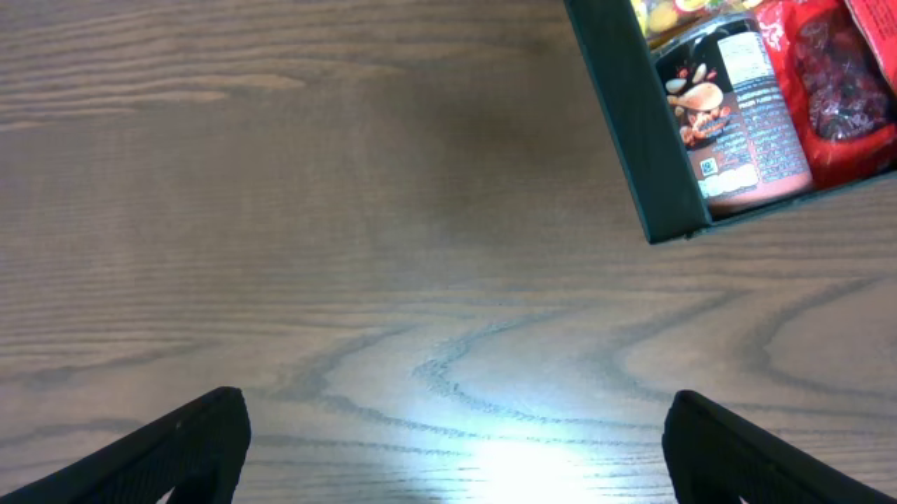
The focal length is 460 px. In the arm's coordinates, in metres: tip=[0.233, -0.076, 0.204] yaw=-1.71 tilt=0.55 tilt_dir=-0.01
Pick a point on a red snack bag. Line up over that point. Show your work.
Red snack bag: at (836, 91)
Where the gripper would land: (474, 330)
Gap right in the image ≈ 0.201 m
Gap up in the image ≈ 0.139 m
Image right, in the arm's axes = (cos(yaw), sin(yaw)) = (cos(-1.71), sin(-1.71)) = (-0.139, -0.990)
Image up, in the arm's axes = (-sin(yaw), cos(yaw)) = (0.990, -0.139)
Move = gap right × image right + gap up × image up = 0.201 × (-0.139, -0.990) + 0.139 × (0.990, -0.139) = (0.110, -0.218) m
Target = tip + move = (0.233, -0.076) + (0.110, -0.218) = (0.343, -0.294) m
Length of the move = √(0.110² + (-0.218)²) = 0.244 m
Lined up already (within 0.02 m)? 0.244 ≥ 0.02, so no
